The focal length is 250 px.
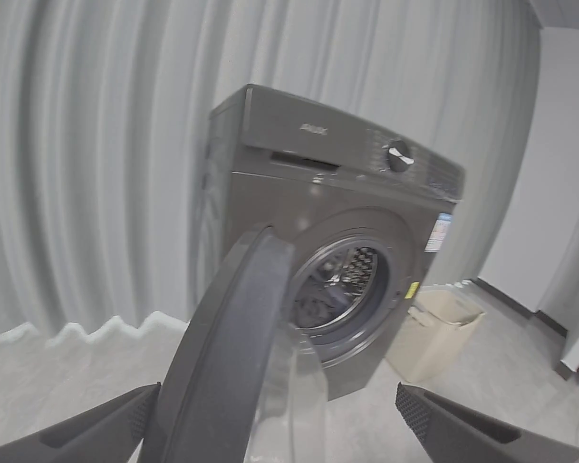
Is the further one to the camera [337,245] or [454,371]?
[454,371]

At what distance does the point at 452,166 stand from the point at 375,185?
10.47 inches

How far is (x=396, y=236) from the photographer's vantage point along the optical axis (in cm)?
54.9

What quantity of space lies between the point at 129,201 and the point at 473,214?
7.235ft

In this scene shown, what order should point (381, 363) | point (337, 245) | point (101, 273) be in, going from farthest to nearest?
point (381, 363) > point (101, 273) > point (337, 245)

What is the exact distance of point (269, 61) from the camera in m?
0.756

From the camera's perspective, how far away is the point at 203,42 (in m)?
0.638

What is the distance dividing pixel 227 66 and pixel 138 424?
90.1 centimetres

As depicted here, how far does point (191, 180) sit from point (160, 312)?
0.591 m

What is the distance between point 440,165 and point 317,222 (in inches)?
13.40

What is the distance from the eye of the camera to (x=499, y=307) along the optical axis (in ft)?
6.241

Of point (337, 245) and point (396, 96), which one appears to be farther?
point (396, 96)

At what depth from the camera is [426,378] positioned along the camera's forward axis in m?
0.922

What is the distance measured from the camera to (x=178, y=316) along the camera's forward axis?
0.960 meters

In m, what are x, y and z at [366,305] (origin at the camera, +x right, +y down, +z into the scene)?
(0.223, 0.209, 0.671)

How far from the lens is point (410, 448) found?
1.947ft

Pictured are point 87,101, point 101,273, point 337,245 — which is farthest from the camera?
point 101,273

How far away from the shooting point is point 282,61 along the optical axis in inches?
32.21

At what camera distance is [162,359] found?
2.518ft

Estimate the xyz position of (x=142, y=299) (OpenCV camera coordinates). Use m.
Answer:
(-0.592, 0.264, 0.871)

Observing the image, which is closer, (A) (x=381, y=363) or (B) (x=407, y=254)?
(B) (x=407, y=254)

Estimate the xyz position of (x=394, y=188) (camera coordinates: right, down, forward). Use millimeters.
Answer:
(208, -89, 474)

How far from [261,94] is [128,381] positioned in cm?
90.8
